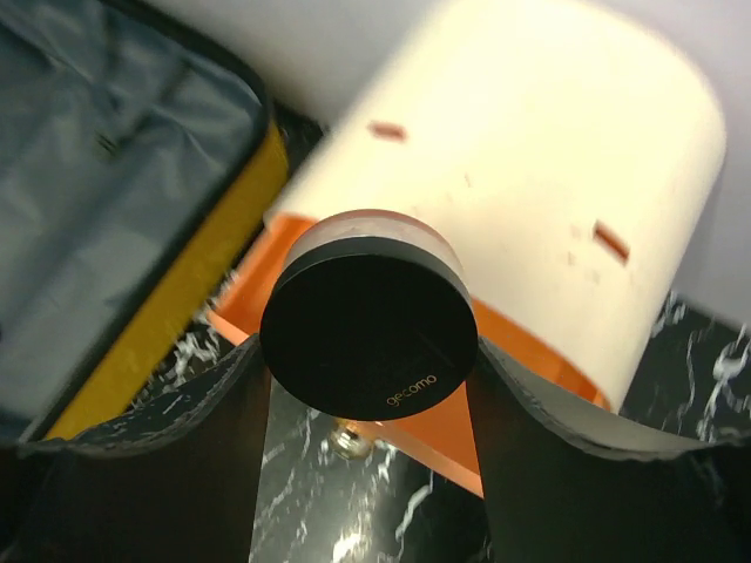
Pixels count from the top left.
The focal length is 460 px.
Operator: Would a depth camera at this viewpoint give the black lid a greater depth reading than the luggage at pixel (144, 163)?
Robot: No
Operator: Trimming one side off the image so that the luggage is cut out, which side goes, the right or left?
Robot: Left
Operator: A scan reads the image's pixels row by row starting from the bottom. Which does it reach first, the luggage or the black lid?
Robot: The black lid
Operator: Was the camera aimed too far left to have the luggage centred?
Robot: No
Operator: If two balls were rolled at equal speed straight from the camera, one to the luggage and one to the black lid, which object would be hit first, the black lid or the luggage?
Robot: The black lid
